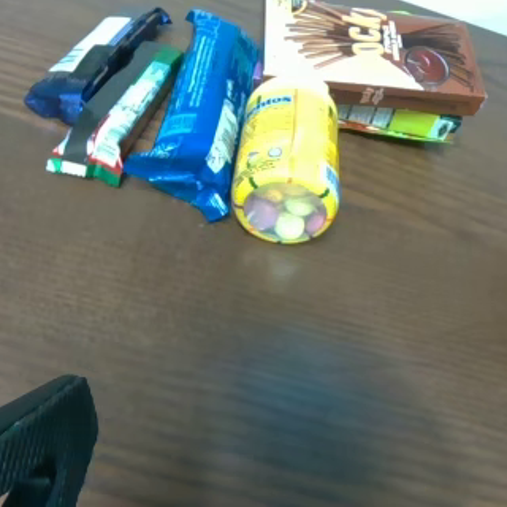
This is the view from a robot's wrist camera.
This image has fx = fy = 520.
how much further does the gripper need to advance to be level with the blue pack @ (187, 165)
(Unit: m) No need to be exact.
0.18 meters in the pointing direction.
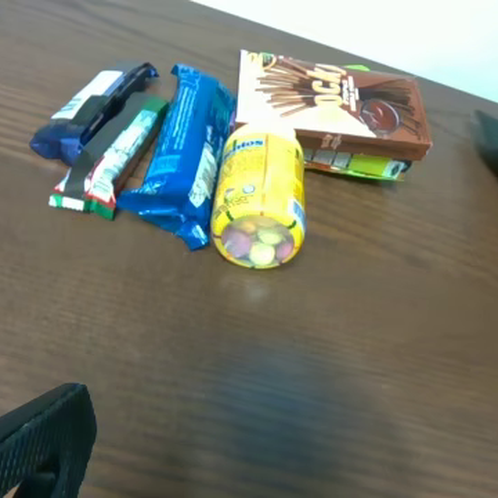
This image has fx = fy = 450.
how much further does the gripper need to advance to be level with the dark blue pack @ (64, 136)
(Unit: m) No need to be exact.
0.22 meters in the pointing direction.
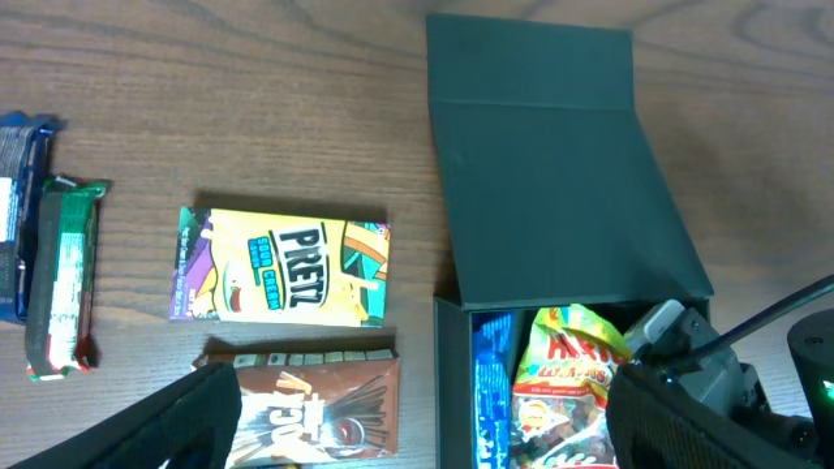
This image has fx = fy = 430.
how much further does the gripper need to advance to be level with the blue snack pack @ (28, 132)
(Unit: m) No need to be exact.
0.21 meters in the pointing direction.
